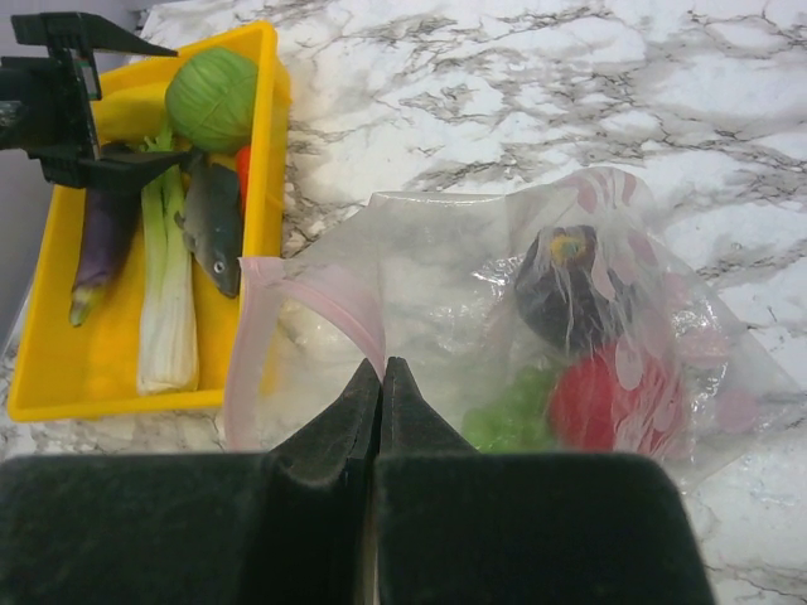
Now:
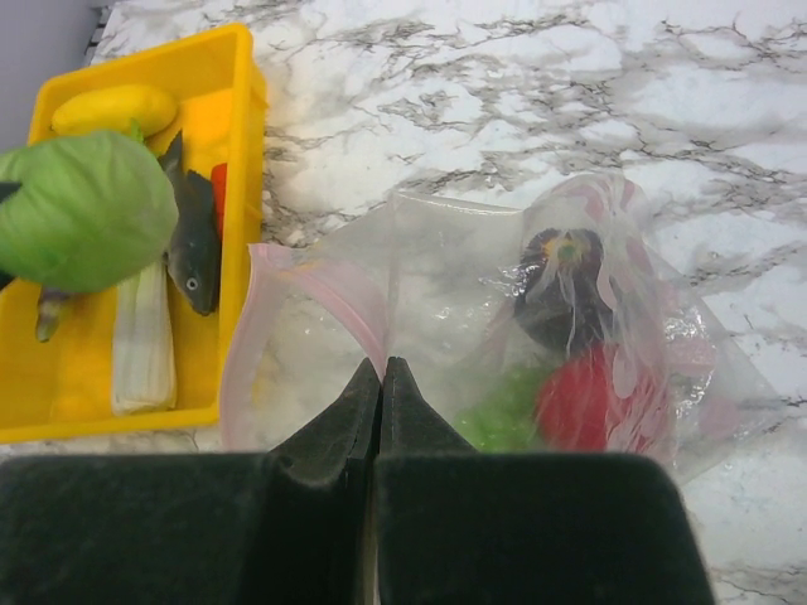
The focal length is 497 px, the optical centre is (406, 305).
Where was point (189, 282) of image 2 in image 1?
[216, 266]
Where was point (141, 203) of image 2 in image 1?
moved
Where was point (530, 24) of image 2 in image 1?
[553, 17]
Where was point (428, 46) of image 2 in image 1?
[450, 40]
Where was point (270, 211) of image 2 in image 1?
[293, 202]
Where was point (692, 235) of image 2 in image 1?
[715, 226]
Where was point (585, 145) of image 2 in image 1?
[606, 136]
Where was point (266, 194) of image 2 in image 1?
[290, 186]
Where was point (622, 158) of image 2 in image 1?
[643, 148]
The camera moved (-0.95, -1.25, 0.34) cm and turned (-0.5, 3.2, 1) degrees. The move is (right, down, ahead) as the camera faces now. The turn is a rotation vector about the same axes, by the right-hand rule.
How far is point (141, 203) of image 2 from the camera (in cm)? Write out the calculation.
Match in image 1: it moved, so can't triangulate
Estimated depth: about 27.3 cm
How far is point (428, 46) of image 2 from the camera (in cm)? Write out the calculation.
Match in image 1: (450, 40)
Lens distortion: small
Without the rotation = (450, 40) rotated by (0.5, -3.2, -1) degrees = (418, 35)
Disparity in y = 35 - 46 = -11 px
Pixels from centre = 35 - 305 = -270 px
Depth = (focal length * move down - pixels from centre * move ahead) / disparity = (497 * (-1.25) - (-270) * 0.34) / (-11) = (-621.25 - (-91.8)) / (-11) = -529.45 / (-11) = 48.1 cm
